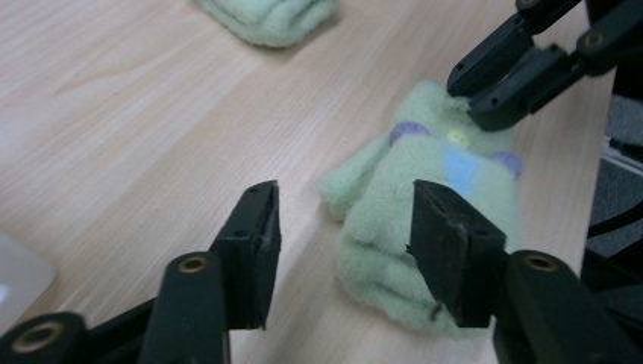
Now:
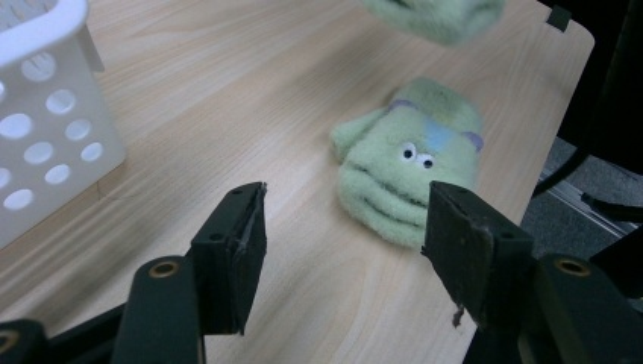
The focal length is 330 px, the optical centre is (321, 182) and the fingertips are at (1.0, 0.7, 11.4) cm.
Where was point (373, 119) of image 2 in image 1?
[373, 157]
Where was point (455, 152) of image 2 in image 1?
[487, 190]
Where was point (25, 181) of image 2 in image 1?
out of view
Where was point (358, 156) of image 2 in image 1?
[359, 229]
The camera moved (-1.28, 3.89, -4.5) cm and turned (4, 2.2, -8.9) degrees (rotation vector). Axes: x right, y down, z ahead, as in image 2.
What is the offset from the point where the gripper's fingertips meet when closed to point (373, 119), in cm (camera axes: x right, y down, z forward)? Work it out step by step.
In image 1: (373, 157)
Lens distortion: small
Corrected for the turn = (373, 157) rotated by (-4, -2.2, 8.9) degrees = (361, 187)
Parallax in y = 187 - 119 = 68 px
Pixels from centre = 187 - 182 = 5 px
Depth = (focal length * move down - pixels from centre * move ahead) / parallax = (330 * 3.89 - 5 * (-4.5)) / 68 = (1283.7 - (-22.5)) / 68 = 1306.2 / 68 = 19.2 cm
Right of the camera = (x - centre x) * depth / focal length = (373 - 321) * 19.2 / 330 = 3.0 cm
Down from the camera = (y - centre y) * depth / focal length = (119 - 182) * 19.2 / 330 = -3.7 cm
From the fingertips = (right, down, depth) - fingertips = (3.0, -3.7, 19.2) - (1.0, 0.7, 11.4) = (2.0, -4.4, 7.8) cm
Between the fingers? no
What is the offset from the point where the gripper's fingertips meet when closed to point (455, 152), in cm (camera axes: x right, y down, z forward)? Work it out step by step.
In image 1: (487, 190)
Lens distortion: small
Corrected for the turn = (487, 190) rotated by (-4, -2.2, 8.9) degrees = (468, 237)
Parallax in y = 237 - 152 = 85 px
Pixels from centre = 237 - 182 = 55 px
Depth = (focal length * move down - pixels from centre * move ahead) / parallax = (330 * 3.89 - 55 * (-4.5)) / 85 = (1283.7 - (-247.5)) / 85 = 1531.2 / 85 = 18.0 cm
Right of the camera = (x - centre x) * depth / focal length = (455 - 321) * 18.0 / 330 = 7.3 cm
Down from the camera = (y - centre y) * depth / focal length = (152 - 182) * 18.0 / 330 = -1.6 cm
From the fingertips = (right, down, depth) - fingertips = (7.3, -1.6, 18.0) - (1.0, 0.7, 11.4) = (6.3, -2.3, 6.6) cm
Between the fingers? no
